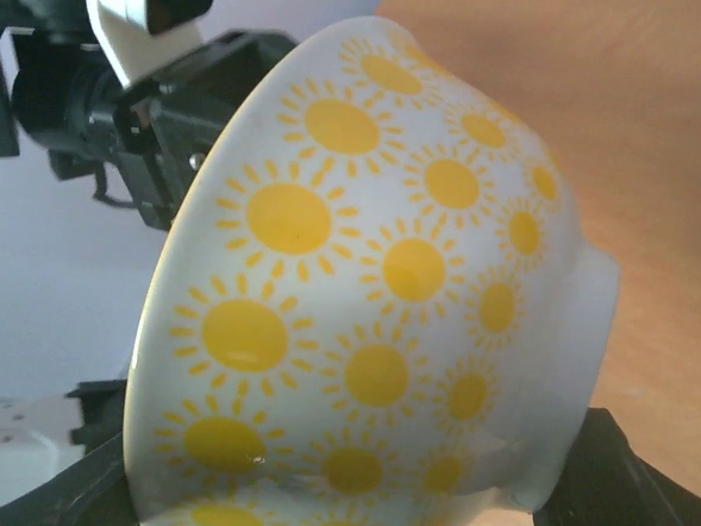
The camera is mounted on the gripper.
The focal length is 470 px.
Prompt: I want to know how far the spot at (444, 13) is from the camera.
Response: about 44.3 centimetres

Prompt: how far away is the spot at (246, 305) from the camera in this shot
Response: about 5.9 centimetres

Prompt: Is the spot at (523, 503) nearer the camera than the spot at (632, 334), or is it the reverse?
Response: the spot at (523, 503)

